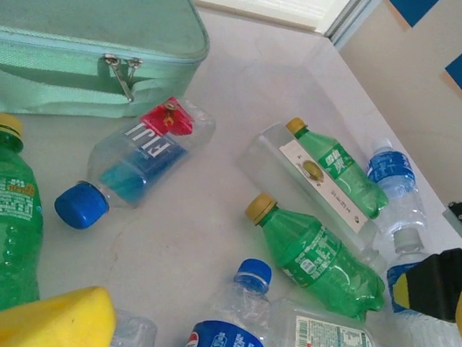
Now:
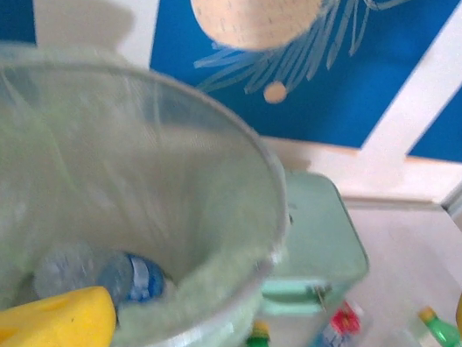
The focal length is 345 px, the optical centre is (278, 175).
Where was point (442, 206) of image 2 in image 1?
[326, 35]
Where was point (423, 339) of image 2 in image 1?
[285, 145]
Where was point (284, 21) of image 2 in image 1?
out of view
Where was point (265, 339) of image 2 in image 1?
[10, 138]
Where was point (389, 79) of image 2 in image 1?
out of view
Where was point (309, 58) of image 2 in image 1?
out of view
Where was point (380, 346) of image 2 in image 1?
[232, 165]
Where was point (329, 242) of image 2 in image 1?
[143, 6]
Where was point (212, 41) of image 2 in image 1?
out of view
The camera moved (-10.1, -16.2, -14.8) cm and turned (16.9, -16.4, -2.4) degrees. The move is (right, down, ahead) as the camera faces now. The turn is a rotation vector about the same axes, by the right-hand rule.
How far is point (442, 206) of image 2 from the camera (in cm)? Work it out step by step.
In image 1: (326, 35)
Lens distortion: small
Corrected for the turn = (326, 35) rotated by (-16.9, 16.4, 2.4) degrees = (431, 142)
Parallax in y = 142 - 206 = -64 px
Pixels from centre = 142 - 175 = -33 px
Depth = (focal length × move down - pixels from centre × move ahead) / parallax = (345 × (-16.2) - (-33) × (-14.8)) / (-64) = (-5589 - 488.4) / (-64) = -6077.4 / (-64) = 95.0 cm
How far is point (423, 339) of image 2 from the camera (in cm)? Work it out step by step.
In image 1: (285, 145)
Lens distortion: small
Corrected for the turn = (285, 145) rotated by (-16.9, 16.4, 2.4) degrees = (388, 252)
Parallax in y = 252 - 339 = -87 px
Pixels from centre = 252 - 175 = 77 px
Depth = (focal length × move down - pixels from centre × move ahead) / parallax = (345 × (-16.2) - 77 × (-14.8)) / (-87) = (-5589 - (-1139.6)) / (-87) = -4449.4 / (-87) = 51.1 cm
